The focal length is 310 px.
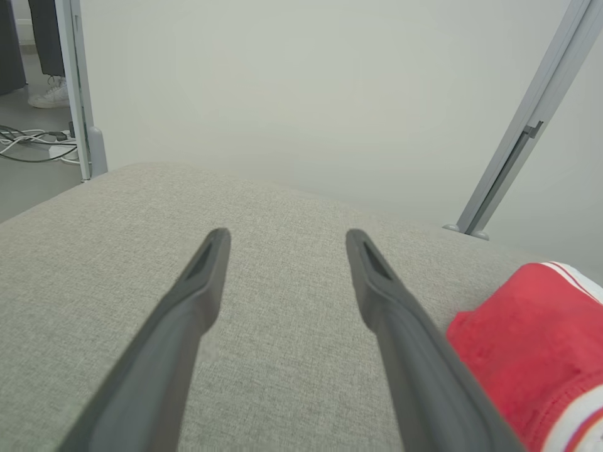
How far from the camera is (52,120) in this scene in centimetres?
144.9

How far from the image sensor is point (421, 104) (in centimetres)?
61.0

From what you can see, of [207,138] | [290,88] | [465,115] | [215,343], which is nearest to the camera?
[215,343]

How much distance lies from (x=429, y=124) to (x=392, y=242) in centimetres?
37.5

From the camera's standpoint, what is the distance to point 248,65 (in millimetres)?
650

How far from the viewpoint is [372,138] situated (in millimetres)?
665

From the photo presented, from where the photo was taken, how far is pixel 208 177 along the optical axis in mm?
451

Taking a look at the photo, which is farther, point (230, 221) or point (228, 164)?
point (228, 164)

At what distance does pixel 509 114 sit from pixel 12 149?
5.368 ft

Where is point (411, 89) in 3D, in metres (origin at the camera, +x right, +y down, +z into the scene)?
(0.218, -0.271, 0.600)

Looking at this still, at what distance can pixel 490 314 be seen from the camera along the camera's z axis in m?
0.233

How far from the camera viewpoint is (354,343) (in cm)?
23.3

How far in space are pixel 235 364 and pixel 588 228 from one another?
31.95 inches

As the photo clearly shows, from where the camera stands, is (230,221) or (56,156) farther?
(56,156)

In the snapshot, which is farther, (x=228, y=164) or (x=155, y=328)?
(x=228, y=164)

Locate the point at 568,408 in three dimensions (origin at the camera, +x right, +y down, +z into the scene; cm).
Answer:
(13.0, 8.9, 14.6)

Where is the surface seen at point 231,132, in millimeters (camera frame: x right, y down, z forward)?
(-171, -226, 737)

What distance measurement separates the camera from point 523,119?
0.585 meters

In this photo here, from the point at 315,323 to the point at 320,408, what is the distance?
2.49 inches

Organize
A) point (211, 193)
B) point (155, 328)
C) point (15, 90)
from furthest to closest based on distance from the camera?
point (15, 90), point (211, 193), point (155, 328)

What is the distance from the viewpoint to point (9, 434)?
0.153 m

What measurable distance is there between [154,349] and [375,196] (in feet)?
2.312

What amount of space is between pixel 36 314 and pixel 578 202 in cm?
88.9
